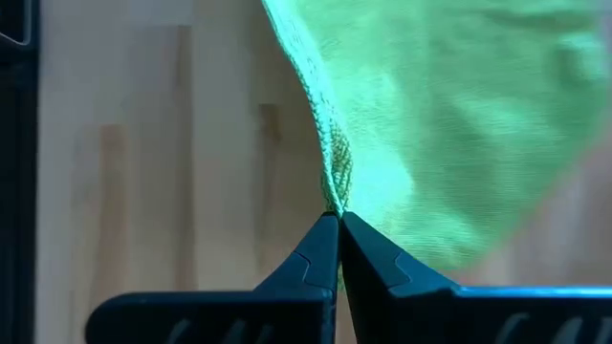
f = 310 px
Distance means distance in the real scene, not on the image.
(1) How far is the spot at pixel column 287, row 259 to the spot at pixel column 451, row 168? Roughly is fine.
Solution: 6 inches.
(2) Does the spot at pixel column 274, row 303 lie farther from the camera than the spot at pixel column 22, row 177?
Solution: No.
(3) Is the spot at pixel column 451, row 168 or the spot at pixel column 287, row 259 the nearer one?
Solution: The spot at pixel column 287, row 259.
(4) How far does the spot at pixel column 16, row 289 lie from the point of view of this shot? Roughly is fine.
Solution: 7 inches.
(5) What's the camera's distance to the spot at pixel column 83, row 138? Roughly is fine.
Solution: 8 inches.
